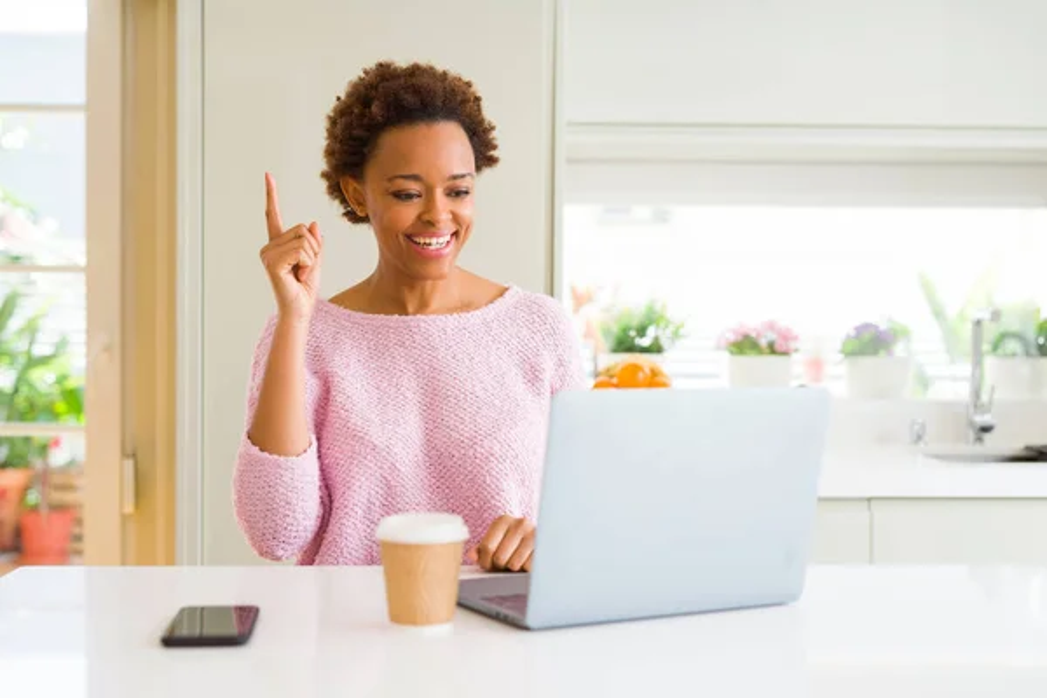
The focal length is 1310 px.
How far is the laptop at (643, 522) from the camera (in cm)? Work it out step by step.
Opposite edges: (460, 580), (804, 576)
Actual size parallel to the image plane ~ 33.3 cm
Size in pixels = sqrt((804 - 460)**2 + (580 - 576)**2) = 344 px
Distance from the camera = focal length * actual size / size in pixels = 1310 * 33.3 / 344 = 126.8 cm
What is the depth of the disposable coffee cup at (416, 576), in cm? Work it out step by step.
Opposite edges: (423, 512), (423, 626)
Actual size parallel to the image plane ~ 10.7 cm
Size in pixels = 626 - 512 = 114 px
Distance from the camera = focal length * actual size / size in pixels = 1310 * 10.7 / 114 = 123.0 cm
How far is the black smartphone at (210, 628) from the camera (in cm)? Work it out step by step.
Opposite edges: (166, 627), (255, 626)
Actual size parallel to the image plane ~ 8.1 cm
Size in pixels = sqrt((255 - 166)**2 + (627 - 626)**2) = 89 px
Distance from the camera = focal length * actual size / size in pixels = 1310 * 8.1 / 89 = 119.2 cm
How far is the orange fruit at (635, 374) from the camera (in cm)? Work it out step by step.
Opposite edges: (617, 375), (650, 375)
Actual size parallel to the image plane ~ 8.2 cm
Size in pixels = 650 - 617 = 33 px
Distance from the camera = focal length * actual size / size in pixels = 1310 * 8.2 / 33 = 325.5 cm
